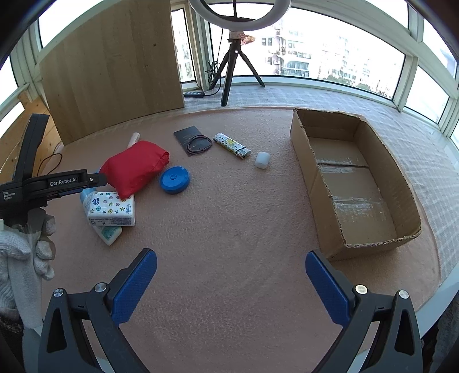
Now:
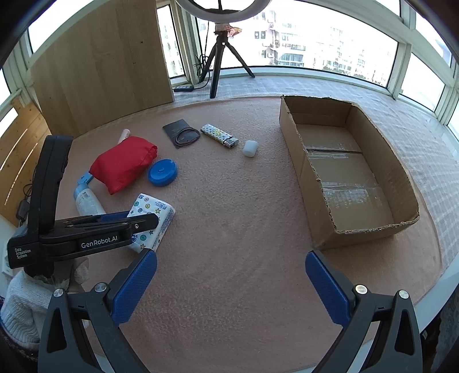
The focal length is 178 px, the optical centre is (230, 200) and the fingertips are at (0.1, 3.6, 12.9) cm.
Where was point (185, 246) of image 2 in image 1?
[198, 255]
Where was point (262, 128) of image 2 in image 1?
[274, 139]
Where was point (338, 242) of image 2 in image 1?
[346, 254]
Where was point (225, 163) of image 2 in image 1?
[237, 174]
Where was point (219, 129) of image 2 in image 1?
[232, 139]
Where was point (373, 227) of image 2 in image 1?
[378, 242]
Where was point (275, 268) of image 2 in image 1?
[285, 278]
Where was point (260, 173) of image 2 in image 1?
[272, 185]
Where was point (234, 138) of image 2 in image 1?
[246, 149]
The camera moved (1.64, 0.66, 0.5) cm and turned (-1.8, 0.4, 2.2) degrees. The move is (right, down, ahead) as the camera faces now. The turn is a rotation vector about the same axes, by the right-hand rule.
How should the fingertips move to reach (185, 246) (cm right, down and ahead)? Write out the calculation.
Match in image 1: (198, 255)
Lens distortion: small
With the camera's turn undone = (198, 255) rotated by (1.8, -0.4, -2.2) degrees = (199, 250)
Shift in x = 199 - 185 = 14 px
Pixels from centre = 199 - 230 = -31 px
Depth = (focal length * move right - pixels from centre * move ahead) / shift = (178 * 1.64 - (-31) * 0.5) / 14 = (291.92 - (-15.5)) / 14 = 307.42 / 14 = 22.0 cm
Right of the camera: about -5.8 cm
Down from the camera: about 6.0 cm
Offset = (right, down, depth) - fingertips = (-5.8, 6.0, 22.0) - (0.1, 3.6, 12.9) = (-5.9, 2.4, 9.1) cm
Between the fingers? no
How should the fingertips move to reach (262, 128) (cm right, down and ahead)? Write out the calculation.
Match in image 1: (274, 139)
Lens distortion: small
With the camera's turn undone = (274, 139) rotated by (1.8, -0.4, -2.2) degrees = (271, 131)
Shift in x = 271 - 262 = 9 px, too small to triangulate
Depth: about 31.6 cm
Right of the camera: about 6.2 cm
Down from the camera: about -13.6 cm
Offset = (right, down, depth) - fingertips = (6.2, -13.6, 31.6) - (0.1, 3.6, 12.9) = (6.1, -17.2, 18.7) cm
Between the fingers? no
